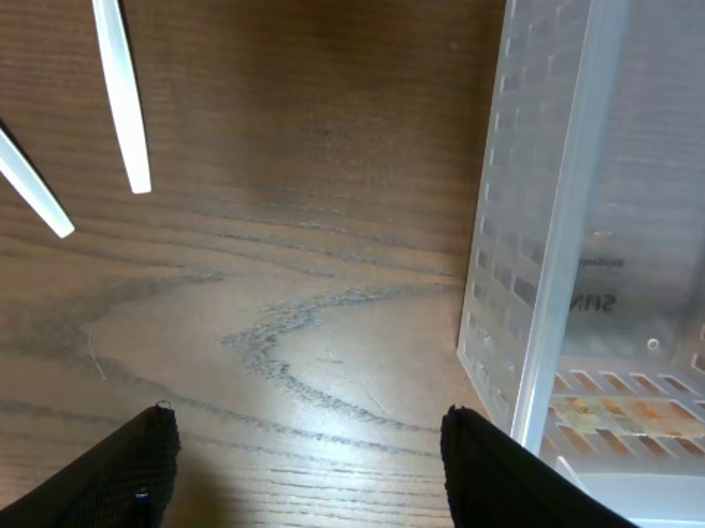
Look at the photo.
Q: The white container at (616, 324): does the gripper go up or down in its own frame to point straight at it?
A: You'd move down.
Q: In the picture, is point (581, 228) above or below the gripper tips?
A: In the picture, point (581, 228) is above the gripper tips.
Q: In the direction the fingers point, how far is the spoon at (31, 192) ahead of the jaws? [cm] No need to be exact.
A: 12 centimetres in the pointing direction.
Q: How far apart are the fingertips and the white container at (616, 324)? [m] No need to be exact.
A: Roughly 0.19 metres.
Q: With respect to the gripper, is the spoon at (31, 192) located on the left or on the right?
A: Easy: left.
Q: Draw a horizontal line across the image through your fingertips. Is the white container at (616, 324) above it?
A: Yes.
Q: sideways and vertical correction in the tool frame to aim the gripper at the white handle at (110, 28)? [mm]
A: The gripper should go 75 millimetres left and 74 millimetres up.
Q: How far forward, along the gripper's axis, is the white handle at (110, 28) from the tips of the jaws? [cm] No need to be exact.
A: 13 centimetres from the fingertips.
